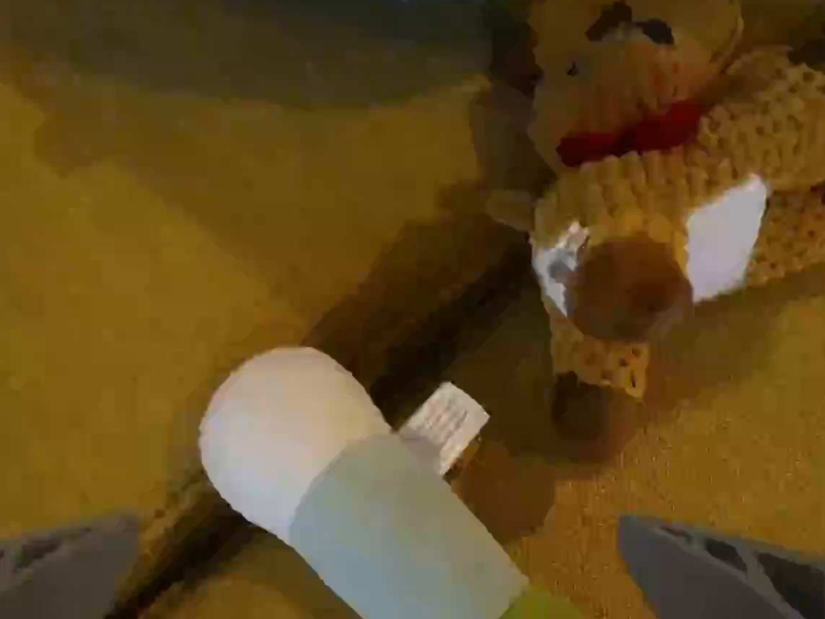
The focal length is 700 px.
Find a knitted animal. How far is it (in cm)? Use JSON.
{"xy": [686, 193], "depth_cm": 21.2}
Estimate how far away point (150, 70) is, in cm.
26.4
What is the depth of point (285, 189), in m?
0.26
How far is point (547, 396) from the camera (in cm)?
24.7
